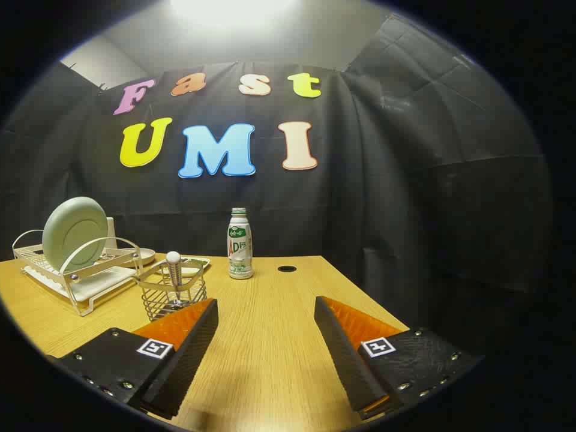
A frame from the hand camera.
Which is farther out, the point at (260, 258) or the point at (210, 275)?
A. the point at (210, 275) B. the point at (260, 258)
=> B.
Which is farther out, the point at (291, 319) or the point at (372, 294)?
A. the point at (372, 294) B. the point at (291, 319)
=> A.
If I drew a straight line from the point at (182, 189) to the point at (291, 319), how long would it be?
A. 754 millimetres B. 1325 millimetres
=> A.
What is the Euclidean distance between the point at (260, 258) and the point at (149, 130)?
A. 423 millimetres B. 925 millimetres
=> B.
